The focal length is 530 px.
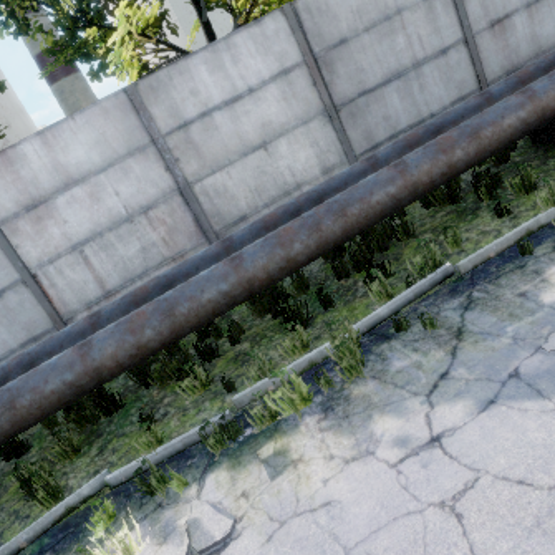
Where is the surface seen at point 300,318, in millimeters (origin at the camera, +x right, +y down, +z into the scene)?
(280, 514, 6827)

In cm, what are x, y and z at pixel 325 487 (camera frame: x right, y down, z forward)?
(38, 170, 441)

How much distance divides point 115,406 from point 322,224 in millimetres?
3700

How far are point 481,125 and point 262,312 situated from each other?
3.85 meters

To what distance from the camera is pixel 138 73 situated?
1070cm

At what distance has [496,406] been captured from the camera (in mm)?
4364

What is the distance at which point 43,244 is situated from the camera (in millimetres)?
8340

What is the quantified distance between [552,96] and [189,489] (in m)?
6.44

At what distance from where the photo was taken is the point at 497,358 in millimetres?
4832

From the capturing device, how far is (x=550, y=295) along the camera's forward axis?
5.26m

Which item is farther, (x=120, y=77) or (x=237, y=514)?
(x=120, y=77)

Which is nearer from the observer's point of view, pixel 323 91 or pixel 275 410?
pixel 275 410

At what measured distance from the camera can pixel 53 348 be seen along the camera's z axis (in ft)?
22.3

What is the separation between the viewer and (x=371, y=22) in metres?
8.90

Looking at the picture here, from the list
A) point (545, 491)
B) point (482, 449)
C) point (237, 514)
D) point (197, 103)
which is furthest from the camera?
point (197, 103)

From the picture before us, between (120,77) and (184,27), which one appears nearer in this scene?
(120,77)

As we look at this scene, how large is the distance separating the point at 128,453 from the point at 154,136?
4850mm

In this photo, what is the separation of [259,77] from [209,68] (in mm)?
845

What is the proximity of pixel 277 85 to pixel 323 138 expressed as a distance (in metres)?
1.23

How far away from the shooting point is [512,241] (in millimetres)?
6344

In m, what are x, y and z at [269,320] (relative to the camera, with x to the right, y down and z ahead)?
(-0.13, 0.59, 7.53)

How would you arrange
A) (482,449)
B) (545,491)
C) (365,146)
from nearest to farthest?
(545,491) → (482,449) → (365,146)

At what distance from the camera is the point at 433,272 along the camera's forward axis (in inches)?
249
